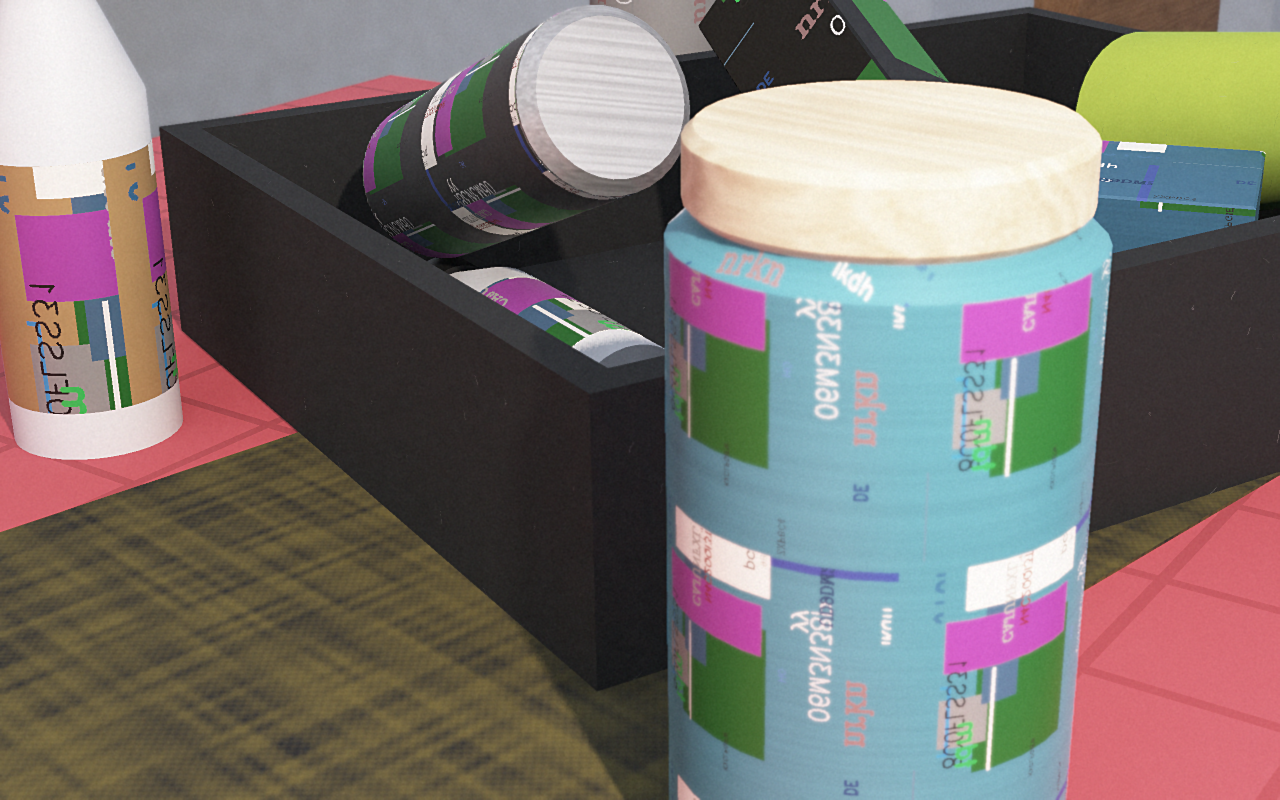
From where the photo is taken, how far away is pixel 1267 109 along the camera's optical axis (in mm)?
622

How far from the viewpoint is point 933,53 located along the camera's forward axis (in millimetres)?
804

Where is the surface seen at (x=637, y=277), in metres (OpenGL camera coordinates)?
(-0.001, 0.047, -0.716)

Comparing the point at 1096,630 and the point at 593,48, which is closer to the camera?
the point at 1096,630

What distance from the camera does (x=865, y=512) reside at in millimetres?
307

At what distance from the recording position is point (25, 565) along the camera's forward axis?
50.3cm

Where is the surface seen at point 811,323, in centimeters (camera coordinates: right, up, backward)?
(2.7, 1.2, -29.7)

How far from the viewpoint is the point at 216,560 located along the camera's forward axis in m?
0.504

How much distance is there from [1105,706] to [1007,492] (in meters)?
0.141

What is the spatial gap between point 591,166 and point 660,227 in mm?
255

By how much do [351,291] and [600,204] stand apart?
74 mm

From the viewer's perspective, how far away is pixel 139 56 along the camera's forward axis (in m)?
4.418

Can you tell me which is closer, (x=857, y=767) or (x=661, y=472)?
(x=857, y=767)

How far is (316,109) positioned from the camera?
2.196 ft

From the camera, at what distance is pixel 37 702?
1.432 feet

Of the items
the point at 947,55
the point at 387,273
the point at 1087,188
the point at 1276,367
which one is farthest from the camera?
the point at 947,55

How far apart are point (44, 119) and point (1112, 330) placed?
303 mm
